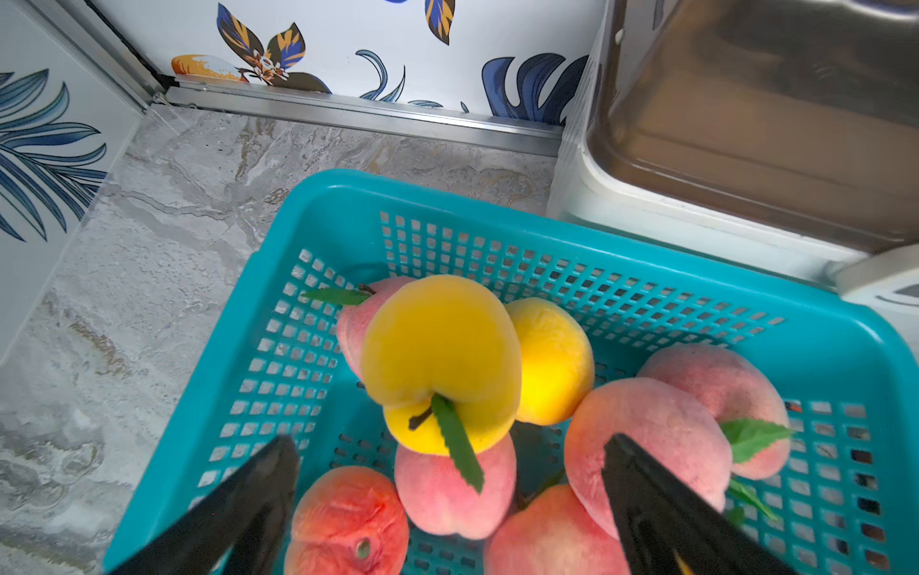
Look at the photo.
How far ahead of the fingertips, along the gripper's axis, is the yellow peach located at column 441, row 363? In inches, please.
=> 1.5 inches ahead.
